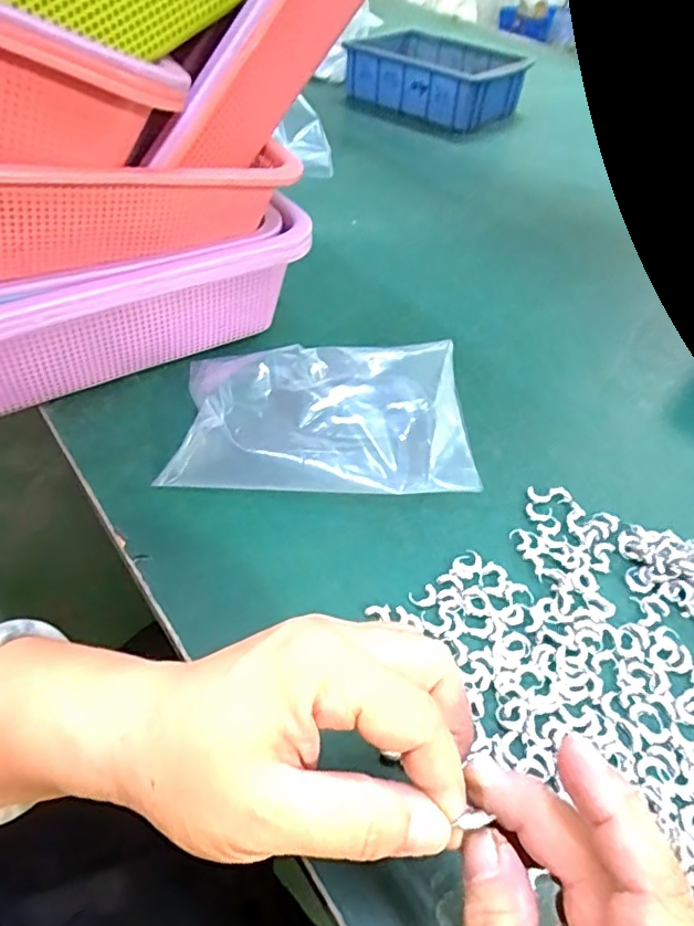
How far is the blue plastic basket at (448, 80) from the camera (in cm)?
97.5
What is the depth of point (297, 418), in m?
0.390
